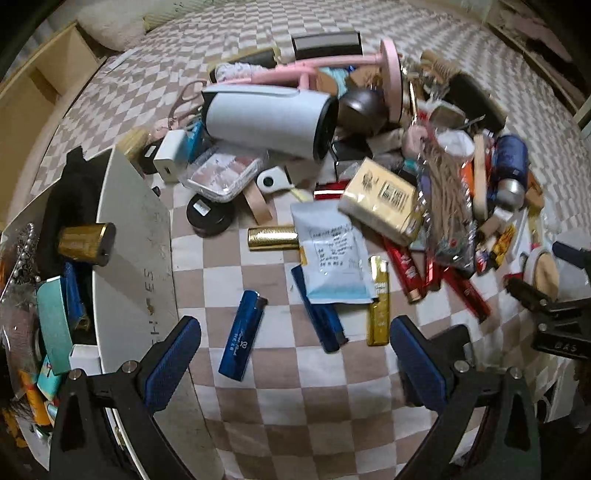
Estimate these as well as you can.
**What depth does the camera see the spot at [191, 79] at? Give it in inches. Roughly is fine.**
11 in

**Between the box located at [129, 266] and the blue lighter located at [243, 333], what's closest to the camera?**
the box

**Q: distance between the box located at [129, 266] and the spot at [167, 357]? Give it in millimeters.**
95 mm

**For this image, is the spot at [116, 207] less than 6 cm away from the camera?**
no

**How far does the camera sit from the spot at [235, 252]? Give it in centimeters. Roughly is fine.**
21 cm

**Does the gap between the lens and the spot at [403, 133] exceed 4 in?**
yes

